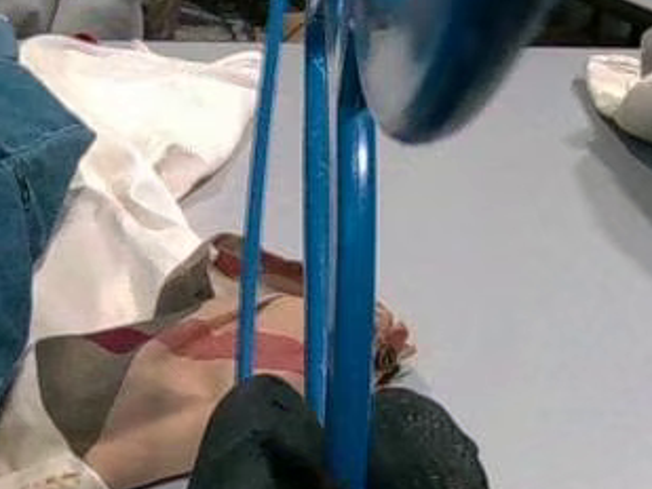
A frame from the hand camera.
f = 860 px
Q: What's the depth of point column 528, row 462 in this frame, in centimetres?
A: 28.6
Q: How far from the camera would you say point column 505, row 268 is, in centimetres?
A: 41.3
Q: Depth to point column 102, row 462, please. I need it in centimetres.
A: 24.8
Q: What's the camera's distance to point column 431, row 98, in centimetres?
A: 5.8
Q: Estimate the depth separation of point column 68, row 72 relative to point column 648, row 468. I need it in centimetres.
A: 27.1
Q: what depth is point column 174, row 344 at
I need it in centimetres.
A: 27.9
